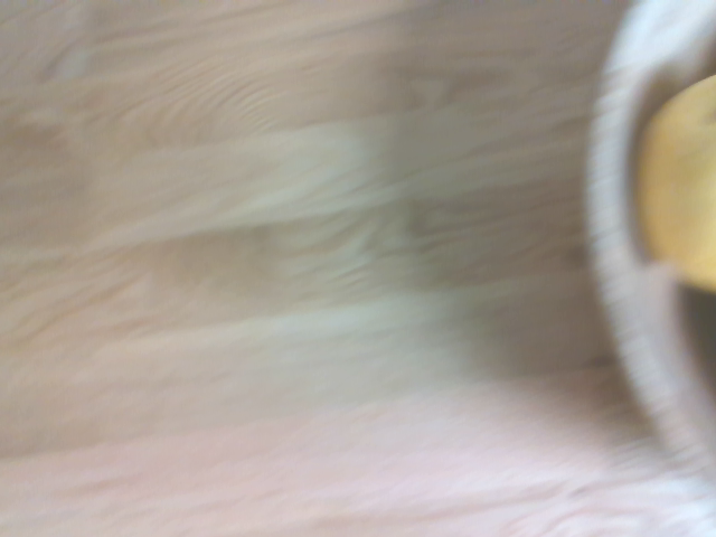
Would pixel (497, 335) be more than 0.25 m from the camera in this shot?
[A] No [B] Yes
[B]
what depth is pixel (5, 452) at
[A] 0.341 m [B] 0.212 m
[A]
Depth to pixel (548, 75), please.
[A] 0.180 m [B] 0.362 m
[B]
What depth does the camera see pixel (317, 507) at?
[A] 0.333 m [B] 0.179 m [C] 0.618 m
[A]
Depth of pixel (77, 242) from the viewer?
[A] 1.783 m [B] 0.372 m [C] 3.905 m [D] 0.814 m
[B]
